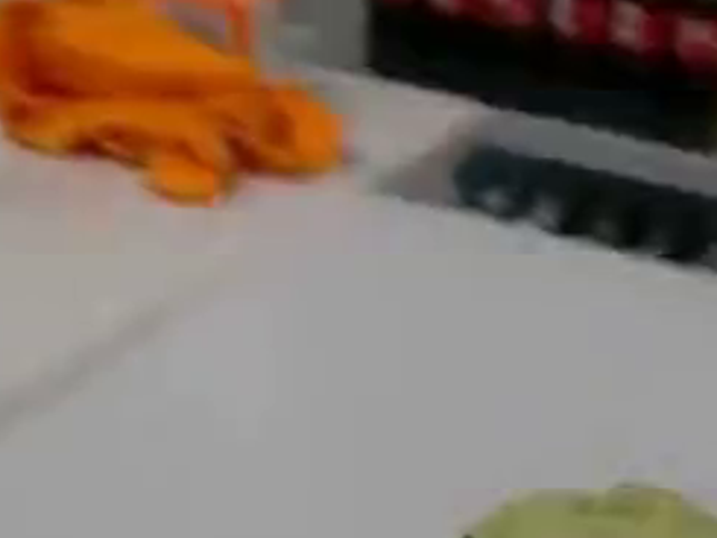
When you look at this photo, can you tell me which of the two, the spot at pixel <657, 65> or the spot at pixel <156, 238>, is positioned farther away from the camera that took it?
The spot at pixel <657, 65> is farther.

What's the range from the camera to the spot at pixel <551, 92> (inches)?
Maybe 43.2 in.

Looking from the camera, how much further away is the spot at pixel <595, 86> than the spot at pixel <218, 320> (inches)?
My estimate is 24.2 in.

how far away is the spot at pixel <446, 244> from the camera in this shot
I need it in inches.
Approximately 22.4 in.

From the camera, how far is the spot at pixel <1, 95> (inches)?
About 26.9 in from the camera.

The spot at pixel <657, 65> from the spot at pixel <551, 92>, distance (inches)?
~4.8 in

Could you tell me how far apart the spot at pixel <595, 86> and the spot at pixel <218, 320> really are (inches)?
~28.9 in

